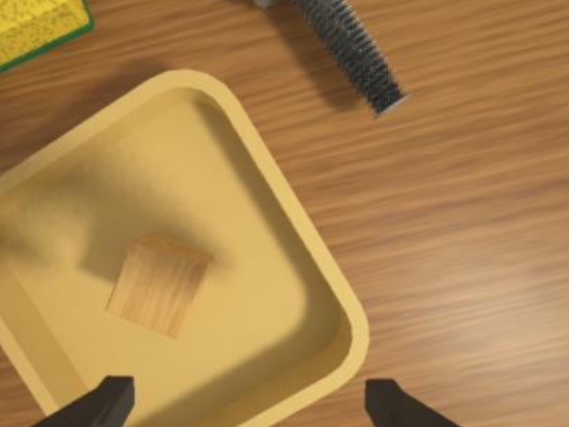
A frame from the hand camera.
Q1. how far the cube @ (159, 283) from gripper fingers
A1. Looks like 2.7 inches.

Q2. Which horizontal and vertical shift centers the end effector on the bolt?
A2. Move the gripper 1.4 inches to the right and 5.6 inches up.

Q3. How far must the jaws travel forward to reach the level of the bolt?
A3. Roughly 2.1 inches ahead of the tips.

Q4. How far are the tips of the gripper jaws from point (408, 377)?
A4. 5.0 inches from the fingertips.

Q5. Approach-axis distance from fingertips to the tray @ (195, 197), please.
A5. About 3.3 inches along the axis.

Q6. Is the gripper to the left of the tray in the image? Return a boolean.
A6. false

